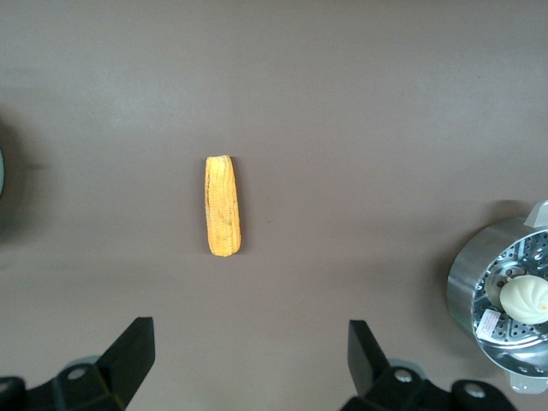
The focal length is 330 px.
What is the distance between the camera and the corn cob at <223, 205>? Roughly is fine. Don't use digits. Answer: Fifty centimetres.
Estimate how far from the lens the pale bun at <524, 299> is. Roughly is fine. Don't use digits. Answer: Fifty-two centimetres.
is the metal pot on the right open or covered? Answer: It's open, with no lid on it.
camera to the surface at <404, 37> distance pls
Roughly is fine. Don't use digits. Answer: Forty-nine centimetres.
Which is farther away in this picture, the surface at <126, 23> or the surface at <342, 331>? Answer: The surface at <342, 331>.
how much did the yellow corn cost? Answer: can't tell from the photo
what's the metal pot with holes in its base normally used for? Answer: steaming or draining food
